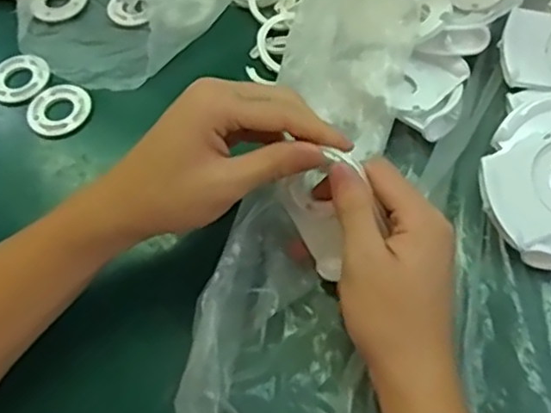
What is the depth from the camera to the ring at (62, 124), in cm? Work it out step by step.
Edge pixels: (26, 111), (90, 111)
Physical size across the line of sight ≈ 4.7 cm
Size in the image = 90 − 26 = 64 px
Focal length ≈ 670 px
Depth = focal length × physical size / size in the image = 670 × 4.7 / 64 = 49.2 cm
